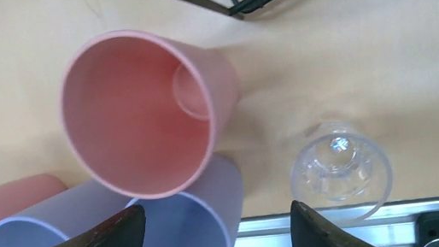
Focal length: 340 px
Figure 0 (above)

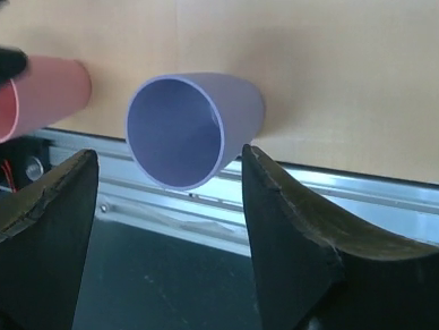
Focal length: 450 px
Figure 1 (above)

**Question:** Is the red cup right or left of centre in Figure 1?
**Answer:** left

